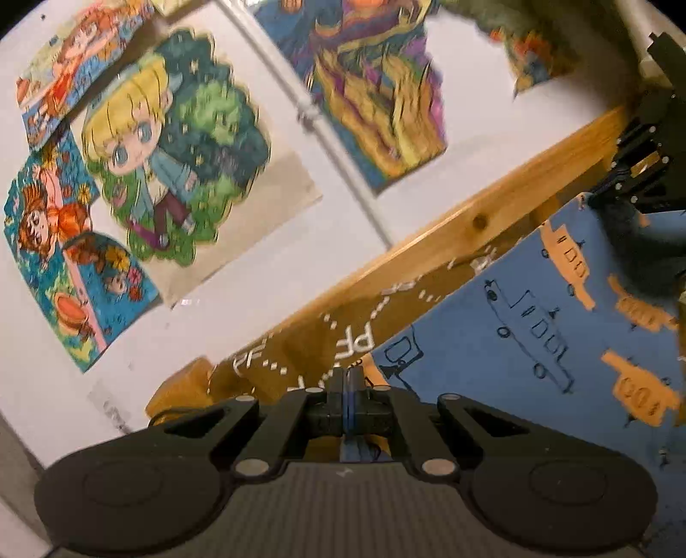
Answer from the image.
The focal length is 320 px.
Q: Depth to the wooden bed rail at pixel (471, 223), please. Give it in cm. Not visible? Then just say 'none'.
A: 34.9 cm.
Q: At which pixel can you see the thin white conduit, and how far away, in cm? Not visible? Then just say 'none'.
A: (343, 171), 37.8 cm
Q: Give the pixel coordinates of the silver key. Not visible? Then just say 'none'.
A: none
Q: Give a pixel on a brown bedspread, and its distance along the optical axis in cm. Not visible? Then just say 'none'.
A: (326, 343), 26.3 cm
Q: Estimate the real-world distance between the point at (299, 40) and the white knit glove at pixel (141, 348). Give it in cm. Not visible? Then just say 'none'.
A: none
